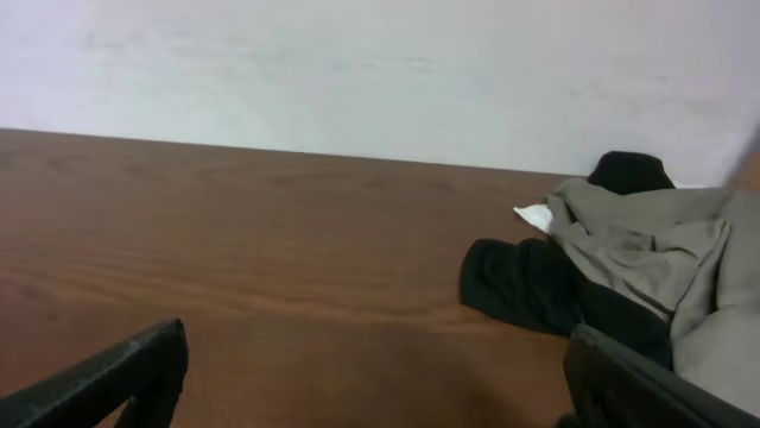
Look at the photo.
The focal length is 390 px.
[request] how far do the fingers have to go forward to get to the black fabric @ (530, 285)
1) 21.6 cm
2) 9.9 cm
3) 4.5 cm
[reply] 1)
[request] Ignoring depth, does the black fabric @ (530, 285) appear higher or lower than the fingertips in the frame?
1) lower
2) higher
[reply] 2)
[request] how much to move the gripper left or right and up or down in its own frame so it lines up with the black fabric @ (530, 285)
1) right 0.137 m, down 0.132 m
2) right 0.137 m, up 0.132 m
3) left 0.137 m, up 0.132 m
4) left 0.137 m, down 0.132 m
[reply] 1)
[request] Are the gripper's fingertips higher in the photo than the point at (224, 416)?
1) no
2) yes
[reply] 2)
